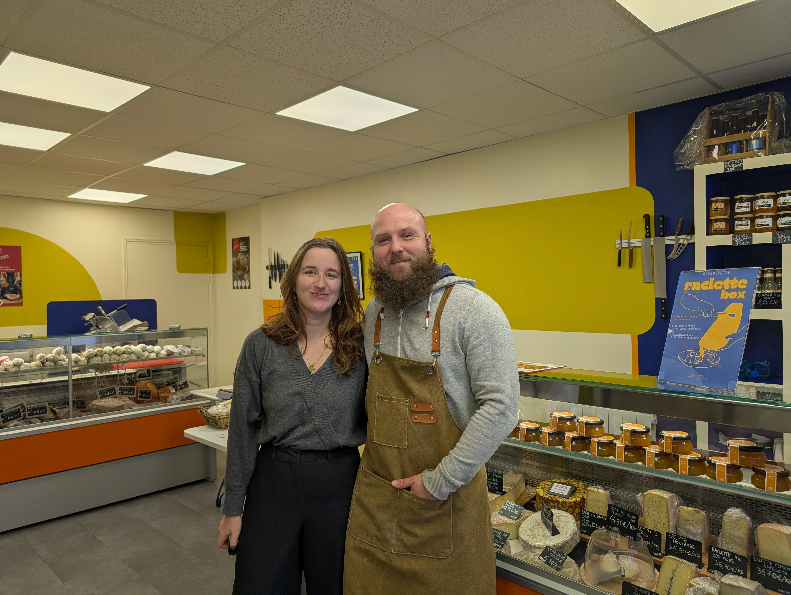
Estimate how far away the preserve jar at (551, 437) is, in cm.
165.6
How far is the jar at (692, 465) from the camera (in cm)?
139.0
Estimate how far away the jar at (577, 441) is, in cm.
159.3
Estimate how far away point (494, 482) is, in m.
1.915
